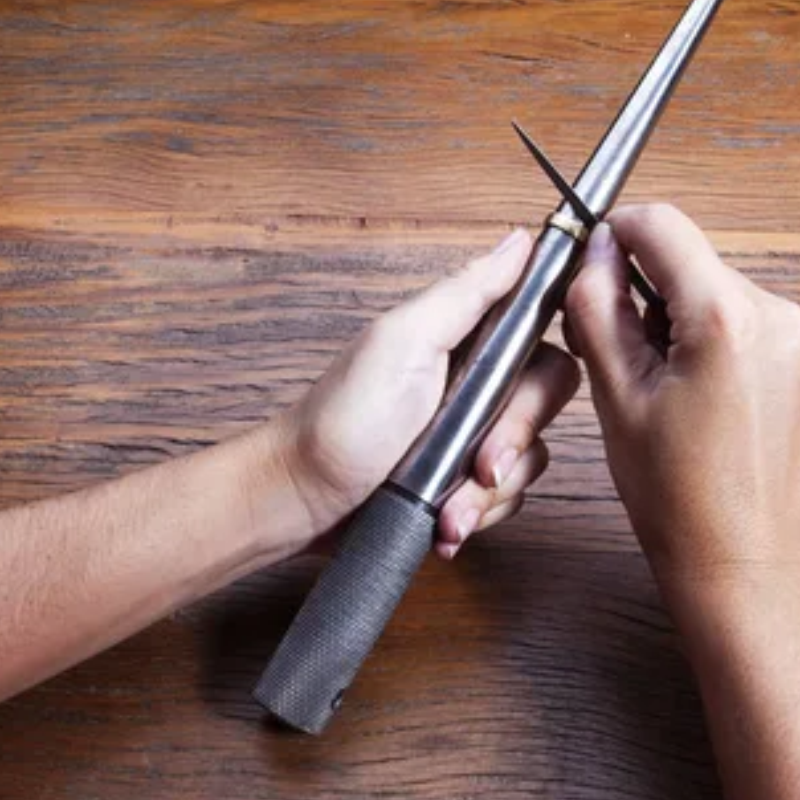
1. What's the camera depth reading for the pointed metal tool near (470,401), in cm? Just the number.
54.6
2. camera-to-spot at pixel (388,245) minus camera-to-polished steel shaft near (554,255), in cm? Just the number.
9.1
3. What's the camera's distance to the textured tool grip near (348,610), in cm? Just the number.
52.9
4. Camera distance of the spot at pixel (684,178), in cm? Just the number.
66.5
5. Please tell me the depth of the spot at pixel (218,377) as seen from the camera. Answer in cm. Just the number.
62.9
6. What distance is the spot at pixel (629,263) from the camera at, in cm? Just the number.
57.8
